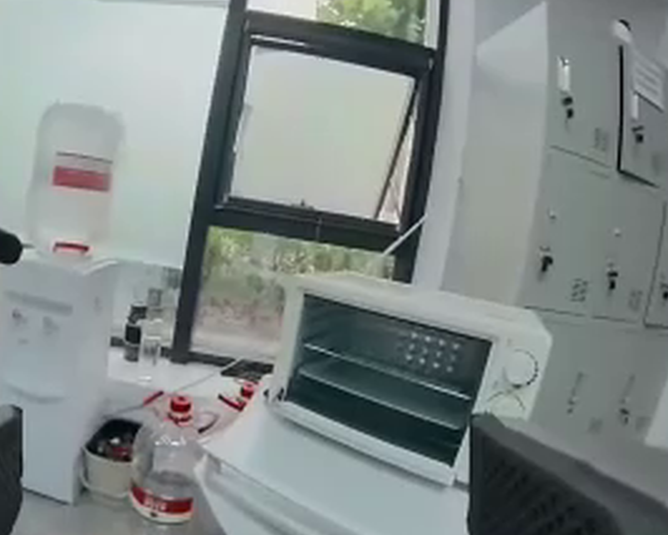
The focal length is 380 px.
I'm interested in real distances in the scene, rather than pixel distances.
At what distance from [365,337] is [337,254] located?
1101 mm

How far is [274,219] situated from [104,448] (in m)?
1.15

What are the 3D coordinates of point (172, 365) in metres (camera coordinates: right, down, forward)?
(-0.709, 0.458, 1.591)

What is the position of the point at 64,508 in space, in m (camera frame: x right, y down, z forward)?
(-0.887, 0.894, 1.015)

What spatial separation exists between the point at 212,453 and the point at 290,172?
1.44 metres

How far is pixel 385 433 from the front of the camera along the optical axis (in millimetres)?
682

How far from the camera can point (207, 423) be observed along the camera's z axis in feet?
3.53

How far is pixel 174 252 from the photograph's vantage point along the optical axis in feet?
5.21

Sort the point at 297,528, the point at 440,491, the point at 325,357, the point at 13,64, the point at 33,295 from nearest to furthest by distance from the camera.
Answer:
the point at 297,528 → the point at 440,491 → the point at 325,357 → the point at 33,295 → the point at 13,64

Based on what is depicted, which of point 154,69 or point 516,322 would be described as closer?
point 516,322

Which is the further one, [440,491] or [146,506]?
[146,506]

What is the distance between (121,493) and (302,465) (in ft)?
3.29

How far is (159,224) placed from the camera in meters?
1.55

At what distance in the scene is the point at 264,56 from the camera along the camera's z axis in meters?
1.62

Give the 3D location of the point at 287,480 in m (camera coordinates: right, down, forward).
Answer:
(-0.056, 0.313, 0.526)

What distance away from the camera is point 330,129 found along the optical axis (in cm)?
176.7

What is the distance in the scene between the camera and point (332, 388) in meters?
0.72

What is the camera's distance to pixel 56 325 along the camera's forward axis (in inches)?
37.34

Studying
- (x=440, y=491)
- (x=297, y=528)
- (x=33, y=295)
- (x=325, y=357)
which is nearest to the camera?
(x=297, y=528)

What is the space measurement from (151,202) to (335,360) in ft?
4.02

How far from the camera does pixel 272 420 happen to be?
69.9 cm

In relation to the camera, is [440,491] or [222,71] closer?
[440,491]

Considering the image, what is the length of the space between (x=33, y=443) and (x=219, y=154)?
1.33 metres
